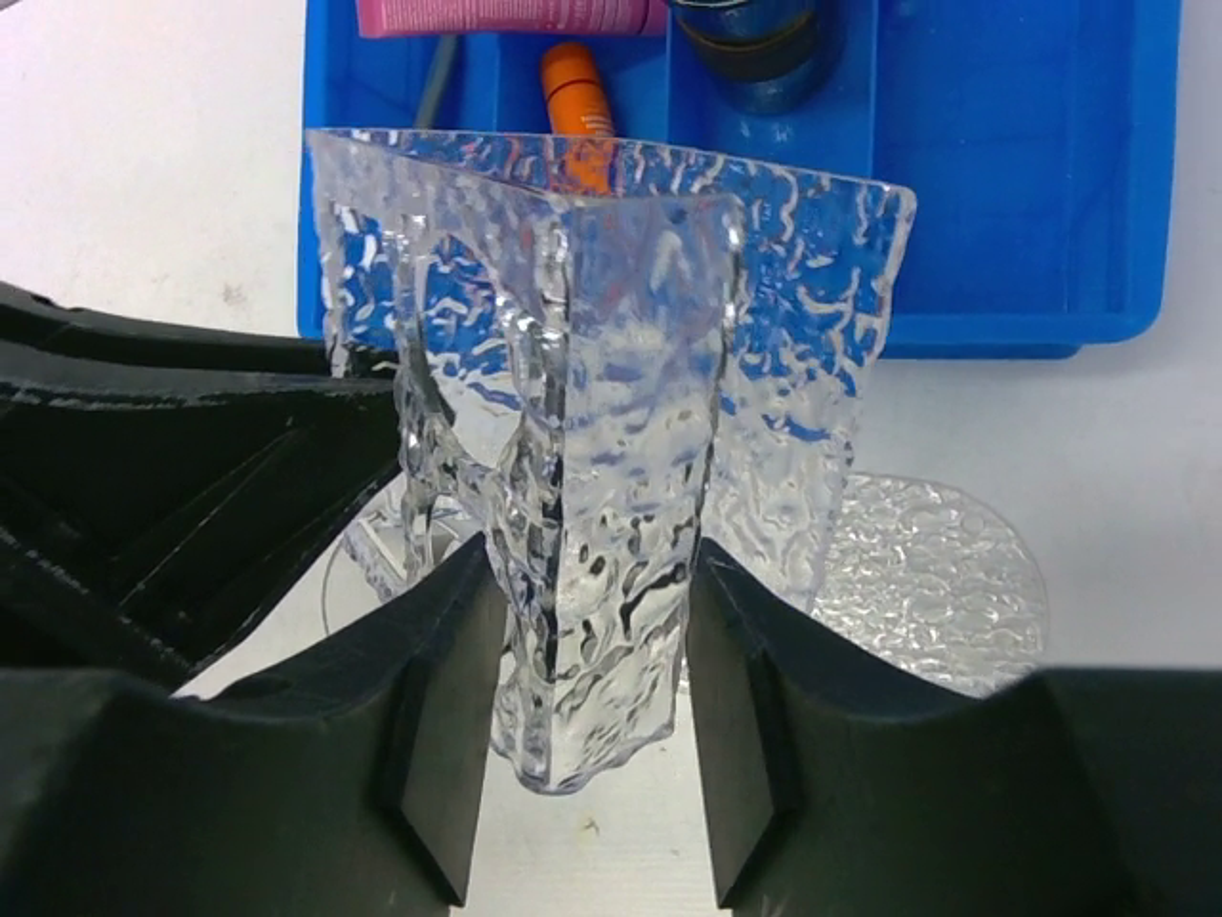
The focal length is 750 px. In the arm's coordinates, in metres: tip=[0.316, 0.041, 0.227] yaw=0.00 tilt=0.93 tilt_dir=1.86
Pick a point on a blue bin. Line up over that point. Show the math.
Blue bin: pixel (1024, 113)
Going straight down, the gripper lands at: (765, 498)
Offset right in the picture ≈ 0.111 m
Offset up in the picture ≈ 0.169 m
Picture right, in the arm's axes = (cos(yaw), sin(yaw)) = (cos(0.00), sin(0.00)) = (1.000, 0.000)
Picture up, in the arm's axes = (-sin(yaw), cos(yaw)) = (0.000, 1.000)
Move = offset right × picture right + offset up × picture up = 0.111 × (1.000, 0.000) + 0.169 × (0.000, 1.000) = (0.111, 0.169) m
Goal = tip + move = (0.316, 0.041) + (0.111, 0.169) = (0.427, 0.210) m
Distance to move = √(0.111² + 0.169²) = 0.202 m
Lined up to begin with (within 0.02 m)? 0.202 ≥ 0.02, so no
